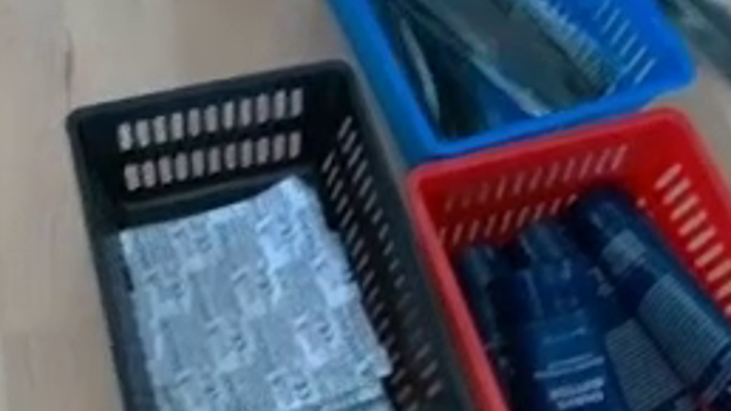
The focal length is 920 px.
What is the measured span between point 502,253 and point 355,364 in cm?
7.2

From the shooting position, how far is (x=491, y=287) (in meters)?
0.347

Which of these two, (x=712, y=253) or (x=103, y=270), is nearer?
(x=103, y=270)

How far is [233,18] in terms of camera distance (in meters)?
0.437

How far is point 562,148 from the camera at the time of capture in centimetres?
36.0

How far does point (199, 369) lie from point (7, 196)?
4.68 inches

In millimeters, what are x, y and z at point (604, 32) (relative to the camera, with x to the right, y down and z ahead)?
(99, -72, 416)

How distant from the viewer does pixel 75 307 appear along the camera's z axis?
356 millimetres

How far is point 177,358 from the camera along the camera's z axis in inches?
13.17

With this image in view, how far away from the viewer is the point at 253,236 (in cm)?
36.5

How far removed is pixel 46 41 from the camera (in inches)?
16.44

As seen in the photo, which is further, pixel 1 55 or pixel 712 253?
pixel 1 55

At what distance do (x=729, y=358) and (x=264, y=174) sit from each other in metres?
0.189

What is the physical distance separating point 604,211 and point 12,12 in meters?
0.278

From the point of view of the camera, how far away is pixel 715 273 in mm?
358

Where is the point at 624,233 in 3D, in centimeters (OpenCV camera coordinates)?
(9.7, 1.2, 36.7)

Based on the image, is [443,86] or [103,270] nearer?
[103,270]

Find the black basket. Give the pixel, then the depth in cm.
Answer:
(247, 299), 35.2 cm
